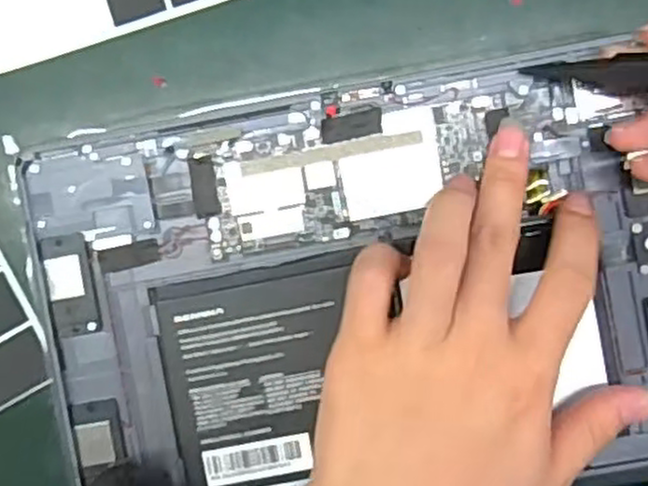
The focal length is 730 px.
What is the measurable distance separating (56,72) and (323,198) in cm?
13.4

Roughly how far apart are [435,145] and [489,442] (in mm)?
112

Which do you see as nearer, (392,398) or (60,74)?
(392,398)

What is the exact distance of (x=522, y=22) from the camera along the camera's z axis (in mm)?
304

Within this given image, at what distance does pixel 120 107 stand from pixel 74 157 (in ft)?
0.115

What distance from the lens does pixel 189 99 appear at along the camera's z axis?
0.314 m

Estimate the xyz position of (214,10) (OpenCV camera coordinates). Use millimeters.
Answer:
(-48, -102, 317)

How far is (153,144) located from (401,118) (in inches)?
3.93

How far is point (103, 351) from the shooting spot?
30.3cm

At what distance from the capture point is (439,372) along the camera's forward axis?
0.833ft

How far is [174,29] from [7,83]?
0.251 feet

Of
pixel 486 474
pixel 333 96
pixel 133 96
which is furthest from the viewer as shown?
pixel 133 96

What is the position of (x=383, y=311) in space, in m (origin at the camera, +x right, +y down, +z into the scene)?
(0.021, 0.023, 0.260)

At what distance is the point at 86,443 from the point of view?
1.012 ft

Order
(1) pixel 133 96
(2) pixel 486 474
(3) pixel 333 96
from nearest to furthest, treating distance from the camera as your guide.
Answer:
(2) pixel 486 474 < (3) pixel 333 96 < (1) pixel 133 96

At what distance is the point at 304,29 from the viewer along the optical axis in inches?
12.32

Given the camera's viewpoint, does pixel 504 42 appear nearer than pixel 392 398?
No

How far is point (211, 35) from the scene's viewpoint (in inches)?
12.46

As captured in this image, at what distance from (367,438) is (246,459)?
6.8 cm

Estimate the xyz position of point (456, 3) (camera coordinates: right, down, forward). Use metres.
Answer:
(0.057, -0.103, 0.307)

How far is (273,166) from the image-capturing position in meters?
0.291

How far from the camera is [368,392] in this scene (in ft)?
0.850
